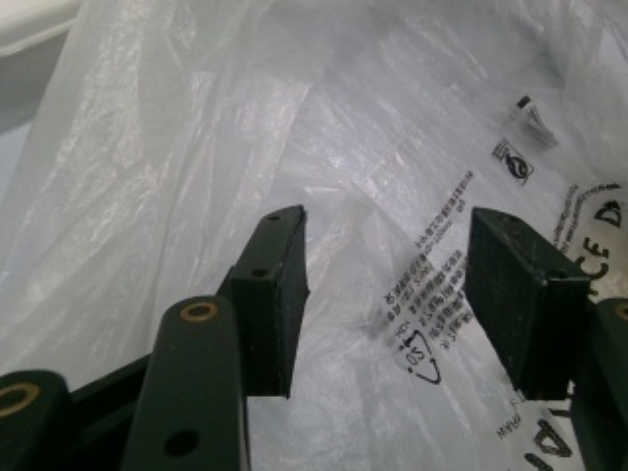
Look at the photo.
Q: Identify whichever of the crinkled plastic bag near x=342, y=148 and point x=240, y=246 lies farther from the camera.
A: crinkled plastic bag near x=342, y=148
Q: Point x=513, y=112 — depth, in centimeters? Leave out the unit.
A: 21.0
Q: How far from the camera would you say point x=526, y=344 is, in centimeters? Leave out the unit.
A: 7.8
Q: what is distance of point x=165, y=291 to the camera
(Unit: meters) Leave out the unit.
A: 0.125
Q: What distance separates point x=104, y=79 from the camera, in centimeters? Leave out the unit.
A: 14.0
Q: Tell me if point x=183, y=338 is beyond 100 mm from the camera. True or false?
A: false
